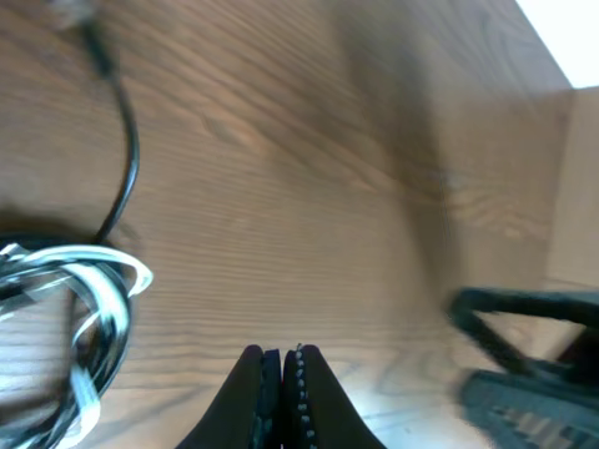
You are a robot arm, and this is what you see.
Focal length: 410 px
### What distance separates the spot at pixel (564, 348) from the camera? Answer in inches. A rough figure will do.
That's 8 in.

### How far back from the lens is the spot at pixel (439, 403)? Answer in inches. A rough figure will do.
Close to 23 in.

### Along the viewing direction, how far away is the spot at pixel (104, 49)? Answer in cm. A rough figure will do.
Roughly 23 cm from the viewpoint.

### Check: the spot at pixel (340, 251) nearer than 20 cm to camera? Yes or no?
No

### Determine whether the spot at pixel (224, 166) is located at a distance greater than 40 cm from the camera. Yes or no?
No

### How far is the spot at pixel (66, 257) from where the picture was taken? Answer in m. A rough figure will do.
Its depth is about 0.21 m.

